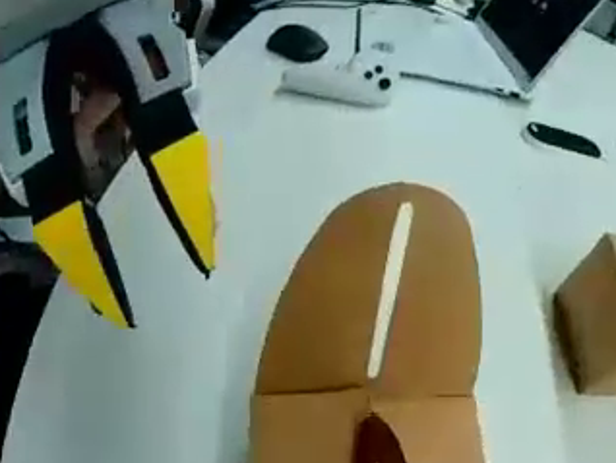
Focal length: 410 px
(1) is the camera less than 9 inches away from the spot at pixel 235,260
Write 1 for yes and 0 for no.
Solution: 0
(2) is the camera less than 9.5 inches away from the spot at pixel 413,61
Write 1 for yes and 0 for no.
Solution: 0
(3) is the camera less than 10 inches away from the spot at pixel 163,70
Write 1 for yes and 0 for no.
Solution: 1
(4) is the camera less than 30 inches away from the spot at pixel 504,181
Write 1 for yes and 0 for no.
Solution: 1
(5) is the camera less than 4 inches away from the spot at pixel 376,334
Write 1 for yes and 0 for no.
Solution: 0
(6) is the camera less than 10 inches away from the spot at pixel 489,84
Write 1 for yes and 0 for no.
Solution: 0
